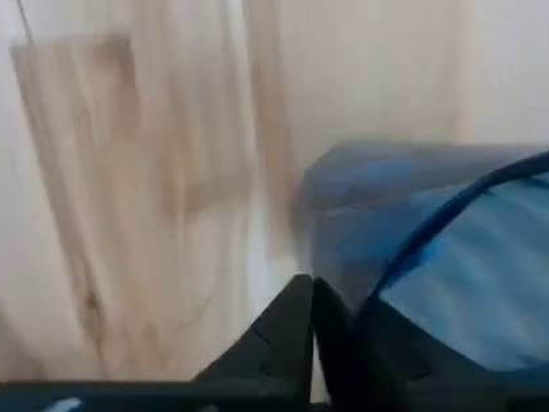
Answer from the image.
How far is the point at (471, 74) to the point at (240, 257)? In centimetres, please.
13.9 centimetres
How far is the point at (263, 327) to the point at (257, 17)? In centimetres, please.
14.6 centimetres
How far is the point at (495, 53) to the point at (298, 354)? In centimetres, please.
19.1 centimetres
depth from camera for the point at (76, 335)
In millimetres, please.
202 millimetres
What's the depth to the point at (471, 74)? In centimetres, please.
19.9 centimetres
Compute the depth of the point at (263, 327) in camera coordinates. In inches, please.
2.9 inches
